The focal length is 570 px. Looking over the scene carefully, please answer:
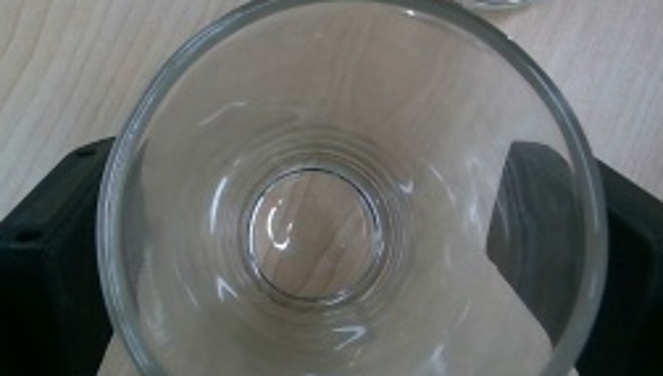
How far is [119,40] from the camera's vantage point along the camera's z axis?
0.592 feet

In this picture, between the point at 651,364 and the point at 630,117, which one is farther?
the point at 630,117

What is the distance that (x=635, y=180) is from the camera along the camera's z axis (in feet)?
0.622

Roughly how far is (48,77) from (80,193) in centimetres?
12.0

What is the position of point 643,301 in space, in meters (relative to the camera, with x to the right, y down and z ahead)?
(0.039, 0.014, 0.076)

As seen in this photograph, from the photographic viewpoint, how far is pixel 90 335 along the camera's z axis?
78 mm

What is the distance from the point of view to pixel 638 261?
3.04 inches

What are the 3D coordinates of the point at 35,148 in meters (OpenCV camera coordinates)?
(-0.096, -0.013, 0.176)

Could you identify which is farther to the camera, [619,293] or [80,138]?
[80,138]

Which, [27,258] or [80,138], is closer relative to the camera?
[27,258]

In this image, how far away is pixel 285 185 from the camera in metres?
0.176

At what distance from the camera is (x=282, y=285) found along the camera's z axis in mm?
175

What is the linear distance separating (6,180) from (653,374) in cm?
17.6

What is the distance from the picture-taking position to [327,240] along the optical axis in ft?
0.581

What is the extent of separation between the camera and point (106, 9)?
18.1 centimetres

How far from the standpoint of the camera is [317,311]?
0.174m

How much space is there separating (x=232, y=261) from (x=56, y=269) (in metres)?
0.100

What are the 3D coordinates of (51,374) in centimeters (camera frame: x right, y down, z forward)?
(-3.7, 2.4, 7.2)

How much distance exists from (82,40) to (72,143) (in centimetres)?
3.5

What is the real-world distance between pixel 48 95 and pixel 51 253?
131 mm

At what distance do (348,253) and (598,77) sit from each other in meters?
0.099
